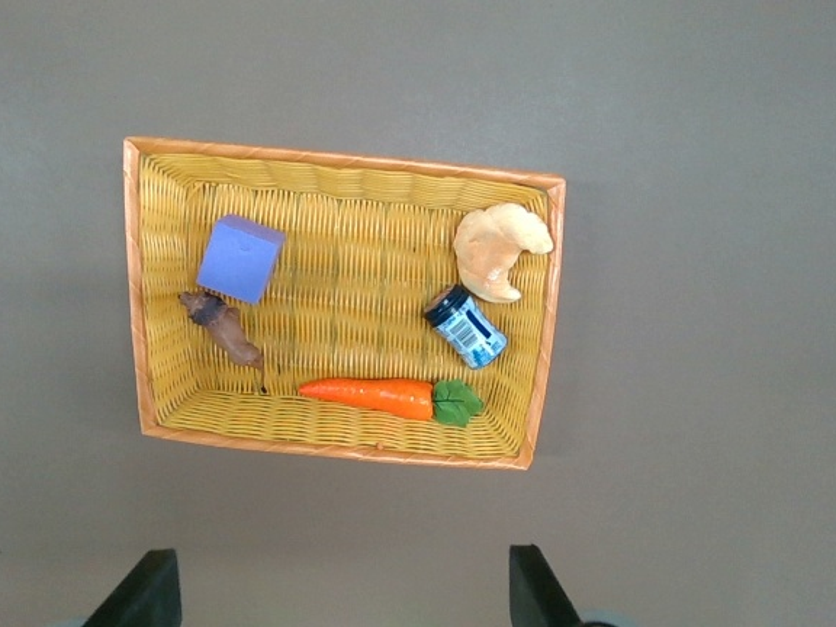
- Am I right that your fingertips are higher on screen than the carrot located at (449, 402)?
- no
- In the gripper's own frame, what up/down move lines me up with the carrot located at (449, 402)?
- down: 4.0 cm
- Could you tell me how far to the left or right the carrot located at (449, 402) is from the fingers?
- right: 8.1 cm
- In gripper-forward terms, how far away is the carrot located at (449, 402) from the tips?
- approximately 40.5 cm
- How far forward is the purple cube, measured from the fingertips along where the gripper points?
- approximately 36.0 cm
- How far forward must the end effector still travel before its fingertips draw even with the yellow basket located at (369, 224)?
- approximately 41.7 cm
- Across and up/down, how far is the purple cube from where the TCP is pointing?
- left: 11.3 cm, then up: 11.2 cm
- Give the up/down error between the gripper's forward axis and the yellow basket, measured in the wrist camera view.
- up: 13.9 cm
